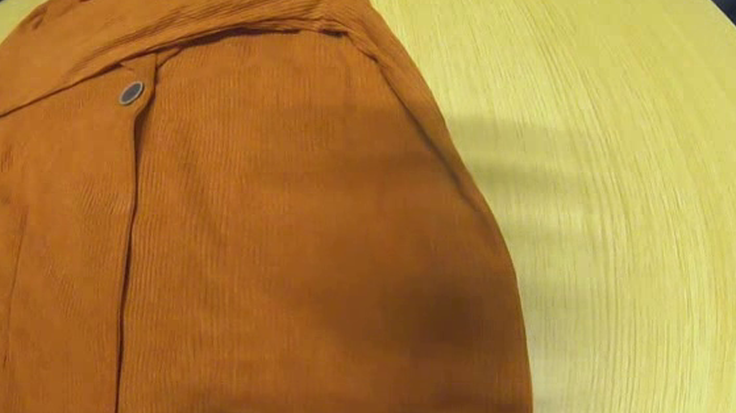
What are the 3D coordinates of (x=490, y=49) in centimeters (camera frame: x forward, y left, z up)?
(26.5, -8.7, 12.4)

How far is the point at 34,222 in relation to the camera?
22.3cm

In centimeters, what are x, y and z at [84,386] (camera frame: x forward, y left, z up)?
(17.5, 15.5, -10.9)

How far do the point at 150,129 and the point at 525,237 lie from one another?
233 millimetres

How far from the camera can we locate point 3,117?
27.3 cm

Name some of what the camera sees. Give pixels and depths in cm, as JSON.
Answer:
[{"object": "garment", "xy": [229, 240], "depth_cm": 20.9}]

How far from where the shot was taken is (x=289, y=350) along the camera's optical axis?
18.4 centimetres

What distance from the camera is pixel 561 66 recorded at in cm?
25.6

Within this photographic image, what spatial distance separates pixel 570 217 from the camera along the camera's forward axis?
21.0 cm

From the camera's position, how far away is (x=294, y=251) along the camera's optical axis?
205mm

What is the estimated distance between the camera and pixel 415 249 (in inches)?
7.96

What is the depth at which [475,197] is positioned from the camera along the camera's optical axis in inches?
8.33

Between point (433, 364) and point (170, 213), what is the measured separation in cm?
16.6

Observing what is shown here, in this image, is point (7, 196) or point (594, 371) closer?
point (594, 371)

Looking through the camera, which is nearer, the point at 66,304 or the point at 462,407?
the point at 462,407

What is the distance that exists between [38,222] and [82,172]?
0.168 ft

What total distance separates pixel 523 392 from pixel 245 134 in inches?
8.38

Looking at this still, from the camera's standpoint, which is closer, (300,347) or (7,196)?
(300,347)
